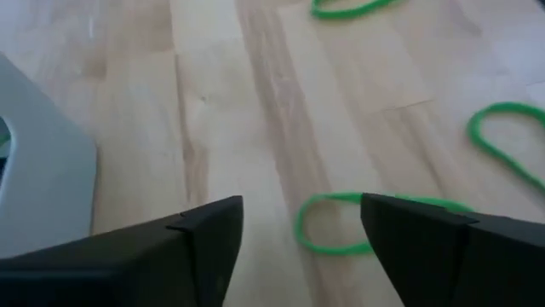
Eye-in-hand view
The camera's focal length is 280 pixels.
Depth reading at the spot at pixel (25, 135) in inches? No need to be exact.
Answer: 4 inches
Give me the depth of the spot at pixel (433, 92). I need it in inches. No need to be exact.
Answer: 6 inches
From this vantage point, how far off is the spot at pixel (27, 84) in inches? No need to be exact.
Answer: 4 inches
Can you estimate how far the spot at pixel (181, 151) is from the spot at pixel (27, 84) in inches? No need to be exact.
Answer: 3 inches
does the camera sit more than 10 inches from the spot at pixel (72, 227)
Return a boolean.
Answer: false
